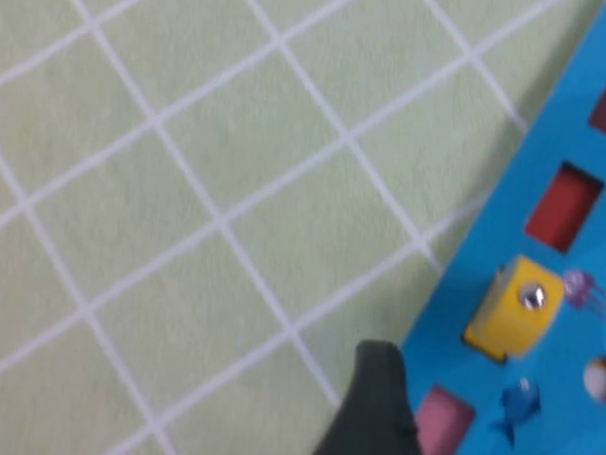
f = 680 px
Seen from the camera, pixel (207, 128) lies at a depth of 24.1 centimeters.
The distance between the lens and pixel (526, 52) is 23.2 centimeters.
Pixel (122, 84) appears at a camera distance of 24.9 centimeters.
